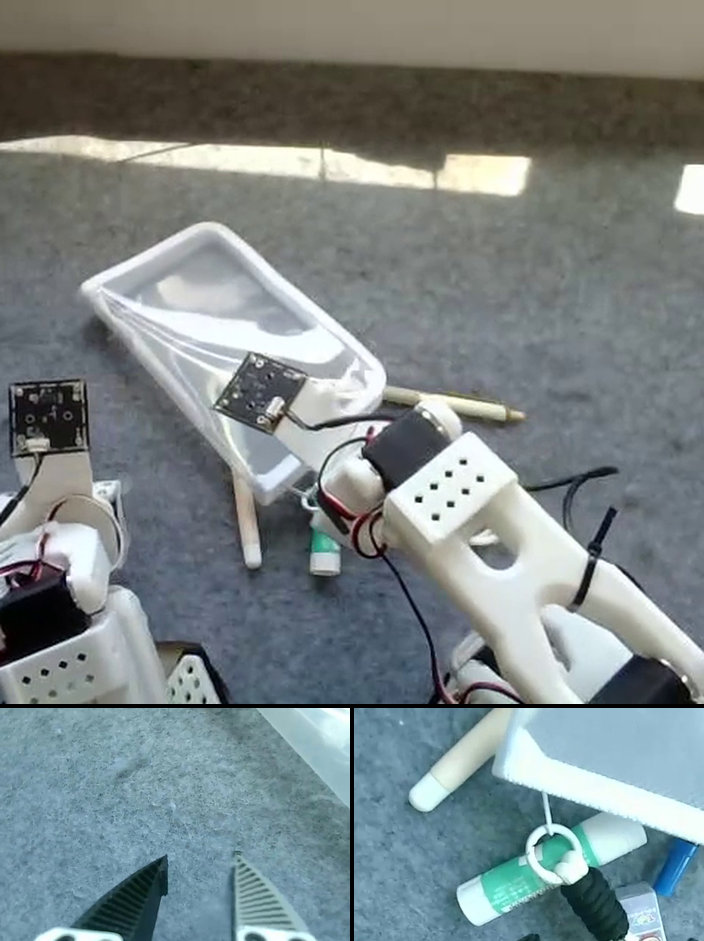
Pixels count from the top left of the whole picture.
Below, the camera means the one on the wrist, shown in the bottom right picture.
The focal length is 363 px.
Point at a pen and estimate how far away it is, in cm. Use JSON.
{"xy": [463, 758], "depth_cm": 14.3}
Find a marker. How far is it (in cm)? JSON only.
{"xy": [672, 866], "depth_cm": 15.8}
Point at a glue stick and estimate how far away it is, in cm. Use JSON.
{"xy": [515, 881], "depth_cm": 14.9}
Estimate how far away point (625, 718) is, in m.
0.149
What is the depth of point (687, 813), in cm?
12.1
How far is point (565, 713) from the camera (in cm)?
14.7
